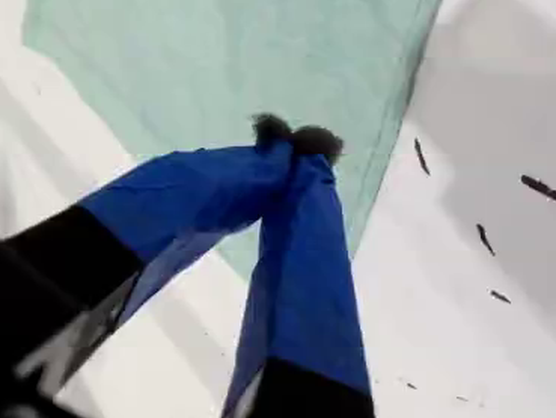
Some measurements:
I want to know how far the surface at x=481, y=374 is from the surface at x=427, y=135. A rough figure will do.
about 7 cm

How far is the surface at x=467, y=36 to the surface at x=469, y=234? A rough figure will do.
about 5 cm

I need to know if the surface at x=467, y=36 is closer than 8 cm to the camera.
no

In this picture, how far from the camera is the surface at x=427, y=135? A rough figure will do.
about 20 cm

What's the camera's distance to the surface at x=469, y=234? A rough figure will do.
about 20 cm

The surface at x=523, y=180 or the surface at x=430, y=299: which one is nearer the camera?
the surface at x=523, y=180

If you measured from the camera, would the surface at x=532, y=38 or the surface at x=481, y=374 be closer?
the surface at x=532, y=38

